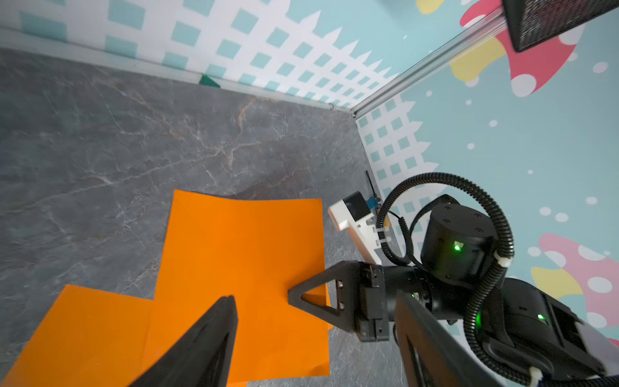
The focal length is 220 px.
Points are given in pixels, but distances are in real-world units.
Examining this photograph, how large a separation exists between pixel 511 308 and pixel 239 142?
14.66 inches

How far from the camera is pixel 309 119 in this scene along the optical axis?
50.1 cm

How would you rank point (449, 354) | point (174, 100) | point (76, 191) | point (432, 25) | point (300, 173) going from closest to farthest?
point (449, 354) → point (76, 191) → point (174, 100) → point (300, 173) → point (432, 25)

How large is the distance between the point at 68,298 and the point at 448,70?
2.558ft

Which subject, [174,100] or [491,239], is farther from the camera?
[174,100]

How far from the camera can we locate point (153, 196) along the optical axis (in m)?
0.24

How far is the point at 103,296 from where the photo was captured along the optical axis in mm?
189

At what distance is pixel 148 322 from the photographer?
20.5cm

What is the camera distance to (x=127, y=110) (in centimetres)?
24.4

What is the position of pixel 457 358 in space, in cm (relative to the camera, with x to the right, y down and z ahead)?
(4.1, 4.5, 6.1)

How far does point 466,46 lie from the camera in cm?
52.9

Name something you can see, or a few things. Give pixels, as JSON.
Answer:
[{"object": "top orange sheet", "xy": [240, 251]}]

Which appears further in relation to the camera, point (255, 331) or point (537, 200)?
point (537, 200)

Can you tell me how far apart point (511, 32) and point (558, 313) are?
27.7 centimetres

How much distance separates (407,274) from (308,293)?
0.11m

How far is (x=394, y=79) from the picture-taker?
0.63 metres

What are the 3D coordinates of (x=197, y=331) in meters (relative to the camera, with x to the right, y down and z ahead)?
(-0.039, 0.045, 0.072)

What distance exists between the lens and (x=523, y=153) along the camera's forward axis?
0.50 metres
